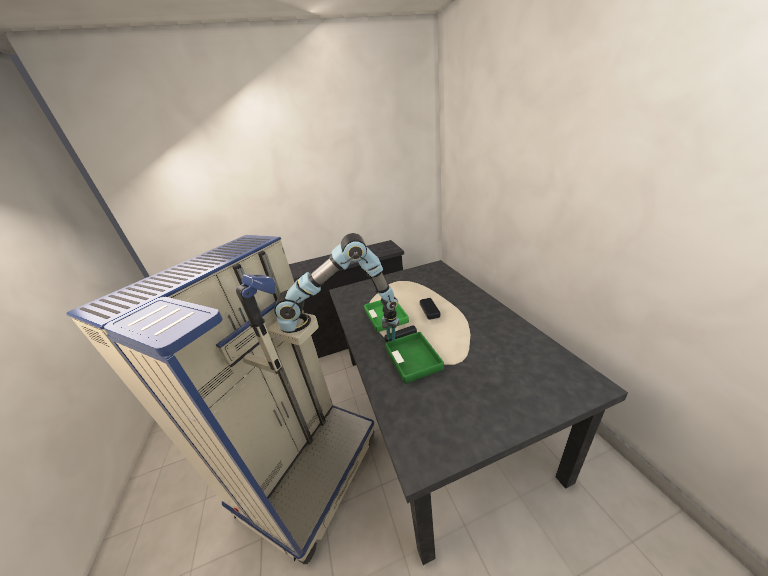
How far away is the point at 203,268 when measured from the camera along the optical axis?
45.27 inches

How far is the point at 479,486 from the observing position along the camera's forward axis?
163.8cm

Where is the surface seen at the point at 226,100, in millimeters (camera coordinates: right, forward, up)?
(-1148, 2052, 1366)

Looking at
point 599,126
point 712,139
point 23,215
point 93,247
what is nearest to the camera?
point 712,139

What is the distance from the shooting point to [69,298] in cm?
185.5

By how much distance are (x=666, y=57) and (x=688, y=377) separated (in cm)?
133.7

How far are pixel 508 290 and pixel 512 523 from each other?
4.972 feet

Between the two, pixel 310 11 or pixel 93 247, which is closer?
pixel 310 11

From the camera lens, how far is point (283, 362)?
1.528m

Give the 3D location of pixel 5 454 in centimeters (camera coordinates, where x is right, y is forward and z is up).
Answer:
(-174.1, 129.5, -76.6)

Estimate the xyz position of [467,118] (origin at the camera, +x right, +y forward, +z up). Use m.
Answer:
(0.662, 2.233, 1.344)

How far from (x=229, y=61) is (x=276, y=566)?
309.7cm

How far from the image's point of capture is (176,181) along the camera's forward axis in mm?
2162

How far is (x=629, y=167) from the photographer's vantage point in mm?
1281

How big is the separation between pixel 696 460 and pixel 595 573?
2.333 ft

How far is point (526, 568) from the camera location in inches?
52.08

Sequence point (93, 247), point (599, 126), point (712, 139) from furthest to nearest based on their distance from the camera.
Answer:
point (93, 247) → point (599, 126) → point (712, 139)

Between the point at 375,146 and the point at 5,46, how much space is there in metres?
2.453

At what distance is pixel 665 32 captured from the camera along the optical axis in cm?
105.7

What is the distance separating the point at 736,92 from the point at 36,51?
3407 millimetres

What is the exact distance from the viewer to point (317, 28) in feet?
6.704

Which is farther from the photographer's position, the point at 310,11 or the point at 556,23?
the point at 310,11

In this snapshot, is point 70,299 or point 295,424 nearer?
point 295,424
